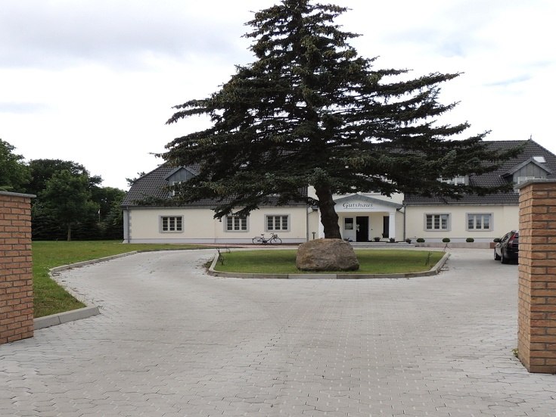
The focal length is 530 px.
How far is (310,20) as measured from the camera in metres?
21.3

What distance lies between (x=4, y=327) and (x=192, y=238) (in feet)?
120

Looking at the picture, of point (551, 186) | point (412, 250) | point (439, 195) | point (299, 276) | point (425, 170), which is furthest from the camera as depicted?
point (412, 250)

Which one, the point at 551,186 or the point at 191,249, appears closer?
the point at 551,186

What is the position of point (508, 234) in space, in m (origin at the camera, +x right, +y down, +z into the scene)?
(9.99, 1.11, 23.17)

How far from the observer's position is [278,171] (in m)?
20.5

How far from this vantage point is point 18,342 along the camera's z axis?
6913 millimetres

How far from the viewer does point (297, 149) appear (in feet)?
73.3

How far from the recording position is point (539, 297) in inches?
213

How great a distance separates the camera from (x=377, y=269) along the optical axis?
18.1m

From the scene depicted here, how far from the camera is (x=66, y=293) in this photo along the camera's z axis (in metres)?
11.3

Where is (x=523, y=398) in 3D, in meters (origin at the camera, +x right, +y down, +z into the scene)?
(2.17, 1.68, 4.74)

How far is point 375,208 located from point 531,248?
35684mm

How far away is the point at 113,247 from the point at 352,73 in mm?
18909

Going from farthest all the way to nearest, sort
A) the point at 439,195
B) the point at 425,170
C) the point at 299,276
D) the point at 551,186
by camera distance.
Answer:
the point at 439,195 → the point at 425,170 → the point at 299,276 → the point at 551,186

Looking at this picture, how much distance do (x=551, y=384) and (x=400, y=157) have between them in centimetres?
1525

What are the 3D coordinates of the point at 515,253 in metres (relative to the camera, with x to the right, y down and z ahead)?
(9.54, 1.82, 21.51)

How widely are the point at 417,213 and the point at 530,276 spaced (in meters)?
37.3

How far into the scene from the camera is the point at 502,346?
6.76 m

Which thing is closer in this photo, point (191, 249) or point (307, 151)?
point (307, 151)

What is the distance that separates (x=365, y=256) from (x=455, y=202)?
63.9 feet

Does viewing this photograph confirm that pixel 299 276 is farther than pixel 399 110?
No

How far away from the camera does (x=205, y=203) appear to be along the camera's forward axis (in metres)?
43.2
